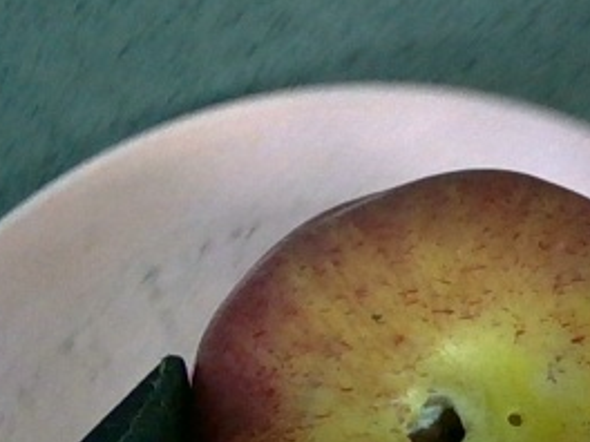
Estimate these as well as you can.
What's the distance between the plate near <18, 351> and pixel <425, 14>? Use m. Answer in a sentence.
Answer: It comes to 0.132 m.
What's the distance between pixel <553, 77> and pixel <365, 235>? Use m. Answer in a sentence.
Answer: It comes to 0.152 m.
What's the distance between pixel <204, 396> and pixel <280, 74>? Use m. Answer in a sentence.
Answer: It comes to 0.150 m.
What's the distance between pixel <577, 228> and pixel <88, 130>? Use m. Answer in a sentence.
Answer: It comes to 0.164 m.
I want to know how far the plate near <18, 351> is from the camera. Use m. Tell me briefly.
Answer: 0.198 m from the camera.
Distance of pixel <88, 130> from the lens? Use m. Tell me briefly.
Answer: Estimated at 0.232 m.
